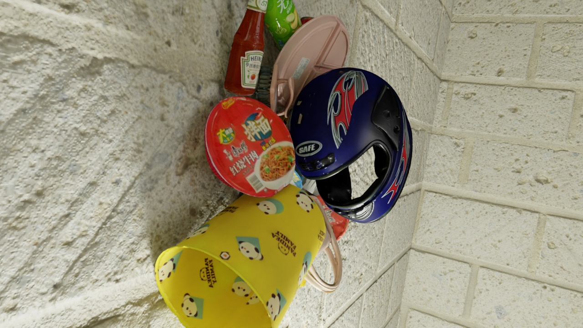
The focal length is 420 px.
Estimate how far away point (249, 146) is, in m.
0.73
